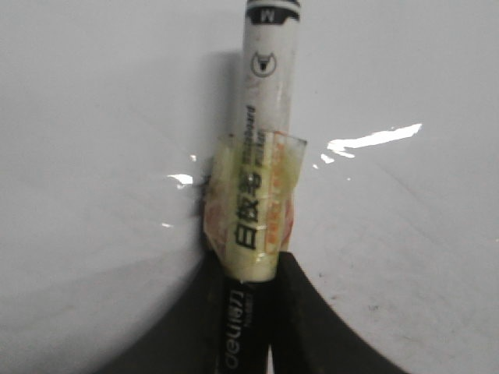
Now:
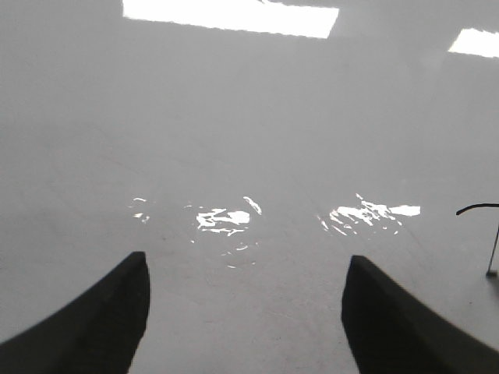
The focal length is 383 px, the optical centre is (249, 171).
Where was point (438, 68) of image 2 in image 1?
out of view
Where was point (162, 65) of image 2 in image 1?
out of view
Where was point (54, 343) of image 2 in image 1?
on the gripper
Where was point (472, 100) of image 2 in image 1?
out of view
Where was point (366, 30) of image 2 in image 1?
out of view
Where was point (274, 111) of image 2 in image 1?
out of view
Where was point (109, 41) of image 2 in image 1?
out of view
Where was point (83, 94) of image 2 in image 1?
out of view
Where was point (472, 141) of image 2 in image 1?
out of view
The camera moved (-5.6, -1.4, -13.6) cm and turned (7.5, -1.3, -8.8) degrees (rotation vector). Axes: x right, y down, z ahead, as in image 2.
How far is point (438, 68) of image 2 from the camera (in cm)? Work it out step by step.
Match in image 1: out of view, so can't triangulate
Depth ≈ 28.6 cm
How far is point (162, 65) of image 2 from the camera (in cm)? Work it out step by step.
Match in image 1: out of view, so can't triangulate
Depth ≈ 22.3 cm
